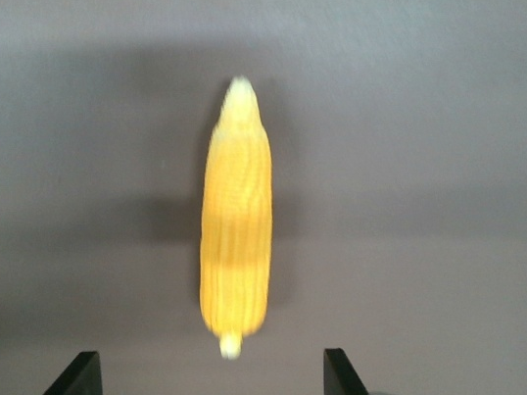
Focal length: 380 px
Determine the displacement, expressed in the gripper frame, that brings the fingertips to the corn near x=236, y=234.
10 millimetres right / 38 millimetres up / 90 millimetres forward
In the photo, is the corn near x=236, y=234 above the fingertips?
yes
